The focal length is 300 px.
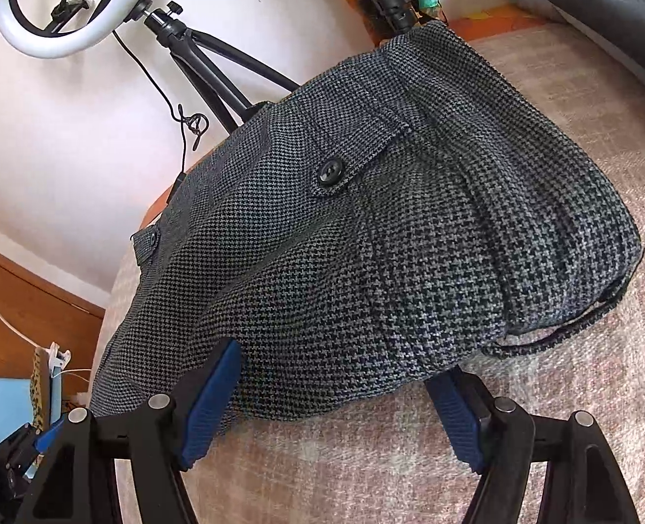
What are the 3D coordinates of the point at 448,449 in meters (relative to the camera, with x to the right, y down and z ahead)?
(0.044, 0.067, 0.087)

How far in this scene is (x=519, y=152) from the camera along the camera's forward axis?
0.293 feet

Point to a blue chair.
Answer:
(3, 407)

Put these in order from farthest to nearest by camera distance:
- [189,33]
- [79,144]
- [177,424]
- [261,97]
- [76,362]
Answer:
[76,362] → [79,144] → [261,97] → [189,33] → [177,424]

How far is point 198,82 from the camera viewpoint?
26.9cm

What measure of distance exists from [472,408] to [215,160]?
0.804ft

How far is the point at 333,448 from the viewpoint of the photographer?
0.368 feet

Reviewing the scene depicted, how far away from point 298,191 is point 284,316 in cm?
8.4

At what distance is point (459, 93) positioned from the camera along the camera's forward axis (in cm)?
12.1

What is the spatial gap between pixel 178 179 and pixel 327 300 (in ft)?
1.349

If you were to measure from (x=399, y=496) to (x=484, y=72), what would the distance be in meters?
0.187

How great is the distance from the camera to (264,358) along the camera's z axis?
0.109m

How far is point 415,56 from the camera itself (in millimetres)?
143

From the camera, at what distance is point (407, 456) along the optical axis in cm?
9.3

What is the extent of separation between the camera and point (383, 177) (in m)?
0.128

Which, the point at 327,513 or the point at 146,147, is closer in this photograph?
the point at 327,513

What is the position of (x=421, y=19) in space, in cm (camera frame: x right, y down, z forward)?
(8.0, -19.6, 18.0)

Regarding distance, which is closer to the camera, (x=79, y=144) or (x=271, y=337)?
(x=271, y=337)
